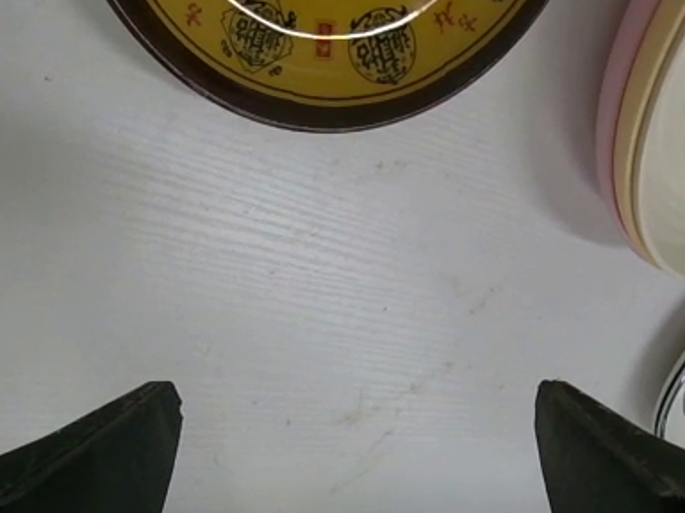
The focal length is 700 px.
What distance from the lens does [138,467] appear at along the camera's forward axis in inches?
4.88

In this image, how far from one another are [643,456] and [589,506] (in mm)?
18

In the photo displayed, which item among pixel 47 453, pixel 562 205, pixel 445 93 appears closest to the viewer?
pixel 47 453

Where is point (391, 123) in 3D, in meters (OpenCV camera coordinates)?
(0.016, -0.042, 0.227)

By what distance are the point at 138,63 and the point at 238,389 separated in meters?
0.136

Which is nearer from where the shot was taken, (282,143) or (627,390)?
(282,143)

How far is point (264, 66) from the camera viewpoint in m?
0.207

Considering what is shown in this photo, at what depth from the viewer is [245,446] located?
30.5 cm

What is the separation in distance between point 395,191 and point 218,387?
105 millimetres

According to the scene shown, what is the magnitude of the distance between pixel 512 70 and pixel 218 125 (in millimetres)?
107

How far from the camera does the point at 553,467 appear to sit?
129mm

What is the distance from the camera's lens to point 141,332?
25.2 cm

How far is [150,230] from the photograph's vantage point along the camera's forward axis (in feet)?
0.763

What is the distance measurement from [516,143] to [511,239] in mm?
47

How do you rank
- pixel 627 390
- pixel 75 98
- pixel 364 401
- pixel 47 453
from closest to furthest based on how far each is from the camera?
pixel 47 453 → pixel 75 98 → pixel 364 401 → pixel 627 390

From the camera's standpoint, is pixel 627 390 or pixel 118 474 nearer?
pixel 118 474

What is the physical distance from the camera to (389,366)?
1.031 ft

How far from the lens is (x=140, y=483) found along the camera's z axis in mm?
125

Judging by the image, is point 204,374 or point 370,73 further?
point 204,374

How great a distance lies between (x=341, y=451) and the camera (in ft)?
1.098

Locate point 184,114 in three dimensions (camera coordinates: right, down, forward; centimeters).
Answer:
(-4.7, -4.2, 21.7)

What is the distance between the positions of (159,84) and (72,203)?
46 mm

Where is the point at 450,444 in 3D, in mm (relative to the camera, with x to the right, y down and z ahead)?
(58, 101, 367)
